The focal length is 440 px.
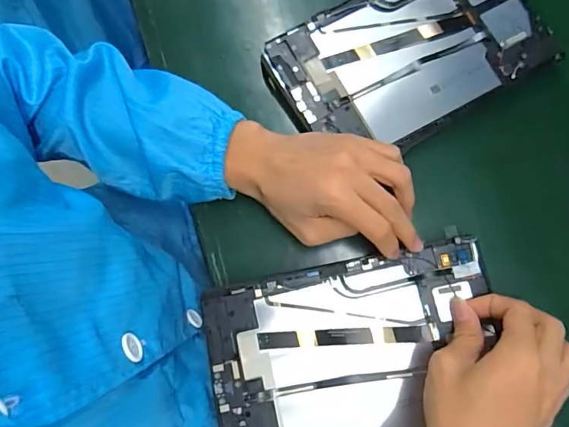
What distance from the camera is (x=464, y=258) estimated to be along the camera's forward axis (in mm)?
377

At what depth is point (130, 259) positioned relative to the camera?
33.2 centimetres

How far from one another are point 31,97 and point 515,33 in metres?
0.427

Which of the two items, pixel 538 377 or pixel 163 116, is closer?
pixel 538 377

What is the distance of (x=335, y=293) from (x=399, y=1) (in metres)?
0.284

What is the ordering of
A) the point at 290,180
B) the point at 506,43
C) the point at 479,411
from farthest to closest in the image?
1. the point at 506,43
2. the point at 290,180
3. the point at 479,411

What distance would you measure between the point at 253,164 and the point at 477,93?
217 millimetres

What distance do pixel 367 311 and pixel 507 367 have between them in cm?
11.4

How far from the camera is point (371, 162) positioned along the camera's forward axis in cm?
34.7

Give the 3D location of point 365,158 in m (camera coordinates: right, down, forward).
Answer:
(0.064, -0.043, 0.346)

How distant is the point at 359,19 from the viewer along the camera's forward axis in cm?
41.9

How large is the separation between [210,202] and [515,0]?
13.69 inches

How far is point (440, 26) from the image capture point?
40.9 centimetres

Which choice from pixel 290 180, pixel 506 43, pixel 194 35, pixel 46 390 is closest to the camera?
pixel 46 390

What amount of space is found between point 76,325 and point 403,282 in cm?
25.0

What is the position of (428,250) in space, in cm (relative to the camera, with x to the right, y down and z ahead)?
(12.4, 3.1, 37.9)

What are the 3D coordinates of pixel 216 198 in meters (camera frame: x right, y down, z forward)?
(-0.060, -0.014, 0.405)

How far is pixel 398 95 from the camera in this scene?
40.5cm

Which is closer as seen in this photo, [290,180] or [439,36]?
[290,180]

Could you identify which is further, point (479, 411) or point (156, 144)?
point (156, 144)

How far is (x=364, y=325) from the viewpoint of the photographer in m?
0.375

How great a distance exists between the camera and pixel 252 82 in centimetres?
44.2

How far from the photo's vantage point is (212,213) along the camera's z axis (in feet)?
1.354
